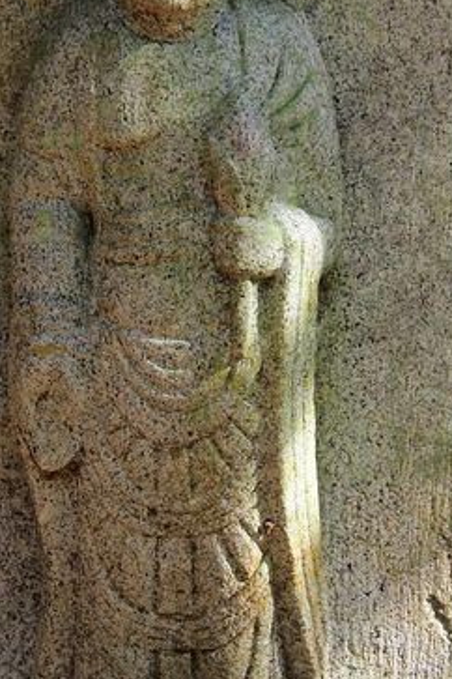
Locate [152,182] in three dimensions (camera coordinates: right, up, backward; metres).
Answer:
(-0.12, 0.26, -3.49)

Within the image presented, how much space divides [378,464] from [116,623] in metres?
0.55

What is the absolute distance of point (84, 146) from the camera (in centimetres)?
349

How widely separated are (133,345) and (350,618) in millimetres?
681

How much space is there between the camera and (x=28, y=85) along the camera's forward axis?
140 inches

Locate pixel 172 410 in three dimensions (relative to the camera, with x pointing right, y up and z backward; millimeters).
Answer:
(-90, -120, -3491)

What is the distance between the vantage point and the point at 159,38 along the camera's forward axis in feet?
11.4

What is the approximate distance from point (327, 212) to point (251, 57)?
30 cm

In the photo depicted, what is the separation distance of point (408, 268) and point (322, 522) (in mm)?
480

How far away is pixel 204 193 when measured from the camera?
349 centimetres

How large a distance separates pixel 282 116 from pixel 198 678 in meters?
0.99

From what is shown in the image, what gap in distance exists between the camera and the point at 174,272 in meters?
3.50

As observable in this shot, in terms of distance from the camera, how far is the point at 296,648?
3.63m

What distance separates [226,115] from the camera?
3.46 metres

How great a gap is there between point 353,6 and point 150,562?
1.02 metres

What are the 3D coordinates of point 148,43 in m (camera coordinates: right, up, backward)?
(-0.13, 0.49, -3.48)

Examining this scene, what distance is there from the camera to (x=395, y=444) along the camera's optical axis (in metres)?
3.72

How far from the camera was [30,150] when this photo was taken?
3.53 m
